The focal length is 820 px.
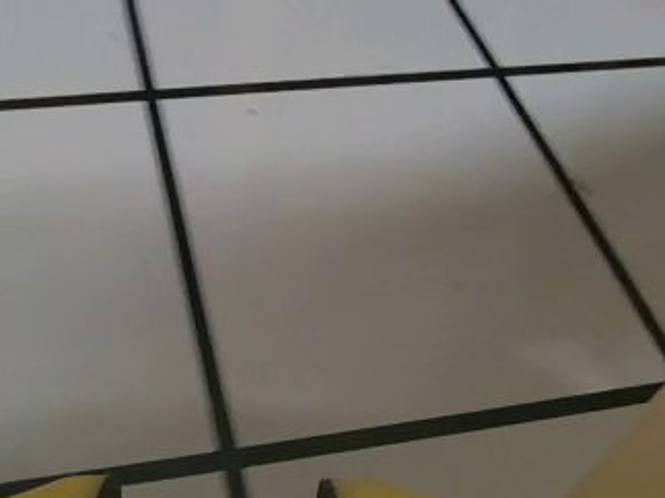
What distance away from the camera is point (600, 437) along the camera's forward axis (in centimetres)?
17.2

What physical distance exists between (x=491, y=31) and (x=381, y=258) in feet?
0.322

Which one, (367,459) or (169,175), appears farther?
(169,175)

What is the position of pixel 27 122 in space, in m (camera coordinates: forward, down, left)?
(0.192, -0.031, 0.075)

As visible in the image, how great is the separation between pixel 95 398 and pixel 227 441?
2.7cm

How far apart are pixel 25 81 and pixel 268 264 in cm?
8.2

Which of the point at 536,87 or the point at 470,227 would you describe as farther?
the point at 536,87

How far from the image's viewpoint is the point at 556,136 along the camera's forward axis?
227 mm

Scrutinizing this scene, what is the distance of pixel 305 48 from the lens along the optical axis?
23.0cm

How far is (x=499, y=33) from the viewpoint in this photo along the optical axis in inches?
9.89

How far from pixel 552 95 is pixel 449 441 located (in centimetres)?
11.5

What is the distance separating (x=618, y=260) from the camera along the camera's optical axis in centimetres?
20.4

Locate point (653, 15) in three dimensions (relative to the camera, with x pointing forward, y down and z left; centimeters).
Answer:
(27.2, -7.4, -10.1)

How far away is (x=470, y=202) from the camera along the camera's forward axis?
20.5 cm

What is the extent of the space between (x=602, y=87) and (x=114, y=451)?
17.3cm

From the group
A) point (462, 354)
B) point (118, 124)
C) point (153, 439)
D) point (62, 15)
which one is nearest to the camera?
point (153, 439)

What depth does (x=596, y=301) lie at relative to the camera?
194mm

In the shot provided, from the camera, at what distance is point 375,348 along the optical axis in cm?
17.4

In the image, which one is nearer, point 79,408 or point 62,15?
point 79,408

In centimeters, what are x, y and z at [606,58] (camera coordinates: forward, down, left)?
(25.3, -5.7, -8.0)

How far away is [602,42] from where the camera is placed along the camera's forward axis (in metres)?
0.258

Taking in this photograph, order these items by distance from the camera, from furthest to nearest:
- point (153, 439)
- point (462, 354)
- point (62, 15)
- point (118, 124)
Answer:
point (62, 15) → point (118, 124) → point (462, 354) → point (153, 439)

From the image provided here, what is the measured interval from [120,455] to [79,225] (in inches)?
2.18
